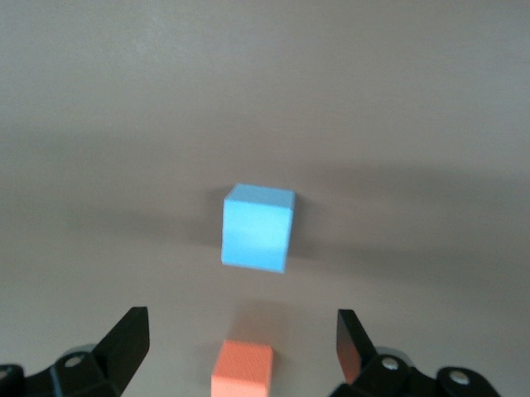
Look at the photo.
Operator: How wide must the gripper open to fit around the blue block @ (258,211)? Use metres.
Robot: 0.061 metres.
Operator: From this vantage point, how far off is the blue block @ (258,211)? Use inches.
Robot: 11.1 inches.
